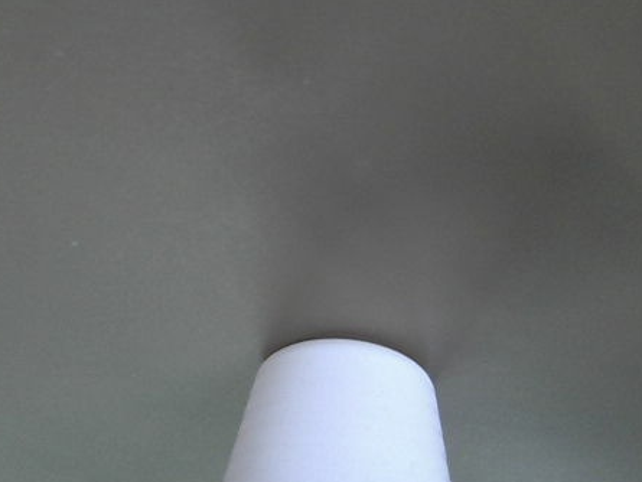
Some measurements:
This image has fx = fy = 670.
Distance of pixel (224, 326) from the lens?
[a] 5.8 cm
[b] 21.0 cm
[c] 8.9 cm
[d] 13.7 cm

[b]

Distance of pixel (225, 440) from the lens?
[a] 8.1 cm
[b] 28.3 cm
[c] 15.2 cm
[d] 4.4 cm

[b]

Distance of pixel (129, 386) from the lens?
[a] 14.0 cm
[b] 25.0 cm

[b]

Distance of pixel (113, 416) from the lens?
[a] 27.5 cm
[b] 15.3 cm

[a]

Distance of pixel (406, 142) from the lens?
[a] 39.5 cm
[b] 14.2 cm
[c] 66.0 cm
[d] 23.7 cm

[b]

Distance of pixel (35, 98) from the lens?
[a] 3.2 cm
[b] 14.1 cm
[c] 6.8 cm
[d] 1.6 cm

[b]

